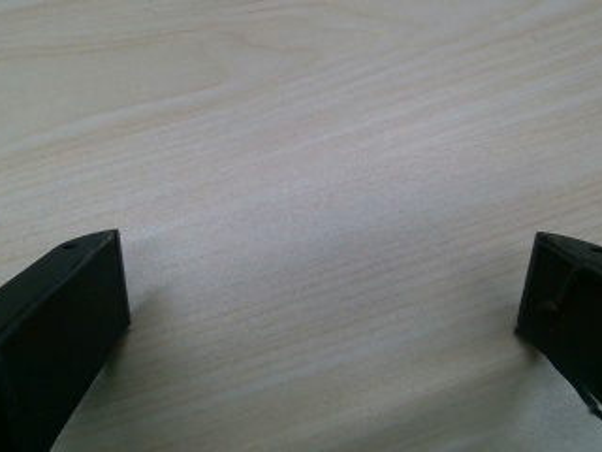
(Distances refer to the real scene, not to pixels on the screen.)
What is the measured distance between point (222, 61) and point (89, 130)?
0.162ft

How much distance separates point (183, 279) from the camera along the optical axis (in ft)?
0.35

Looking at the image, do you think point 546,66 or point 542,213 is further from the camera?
point 546,66

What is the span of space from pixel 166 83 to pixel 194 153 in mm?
30

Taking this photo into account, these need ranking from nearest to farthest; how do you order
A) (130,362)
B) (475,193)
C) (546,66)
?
(130,362) → (475,193) → (546,66)

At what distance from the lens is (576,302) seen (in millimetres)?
75

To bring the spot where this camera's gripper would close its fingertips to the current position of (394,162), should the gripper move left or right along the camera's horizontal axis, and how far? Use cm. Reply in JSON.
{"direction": "right", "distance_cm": 2.2}

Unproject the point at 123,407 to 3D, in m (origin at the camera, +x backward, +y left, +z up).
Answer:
(-0.093, 0.041, -0.042)

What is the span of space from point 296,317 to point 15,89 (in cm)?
11.9

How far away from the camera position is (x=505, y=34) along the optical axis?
145 mm

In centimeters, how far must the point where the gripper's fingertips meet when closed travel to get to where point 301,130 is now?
3.9

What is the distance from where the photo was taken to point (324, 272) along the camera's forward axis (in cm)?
10.7

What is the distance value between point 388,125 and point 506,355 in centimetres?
7.2

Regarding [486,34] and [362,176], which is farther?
[486,34]

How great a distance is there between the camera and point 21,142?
12.2 cm

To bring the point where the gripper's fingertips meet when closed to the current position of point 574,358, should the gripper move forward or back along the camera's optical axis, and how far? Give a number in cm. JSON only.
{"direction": "back", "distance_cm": 3.8}

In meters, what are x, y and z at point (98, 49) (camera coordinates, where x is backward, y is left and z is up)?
(-0.140, 0.071, 0.062)

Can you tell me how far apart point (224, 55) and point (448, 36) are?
0.08m

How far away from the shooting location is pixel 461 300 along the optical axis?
0.10 metres

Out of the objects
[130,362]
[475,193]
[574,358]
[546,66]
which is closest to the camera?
[574,358]

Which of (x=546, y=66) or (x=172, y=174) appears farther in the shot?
(x=546, y=66)

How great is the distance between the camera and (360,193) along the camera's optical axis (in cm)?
11.7

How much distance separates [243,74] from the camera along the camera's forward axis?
136 mm

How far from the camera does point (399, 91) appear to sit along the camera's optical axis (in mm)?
133

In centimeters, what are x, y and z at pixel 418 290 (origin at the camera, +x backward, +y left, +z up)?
(-10.6, -3.0, -1.7)

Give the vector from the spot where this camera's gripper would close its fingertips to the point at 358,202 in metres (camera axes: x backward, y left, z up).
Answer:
(-0.002, -0.011, 0.014)
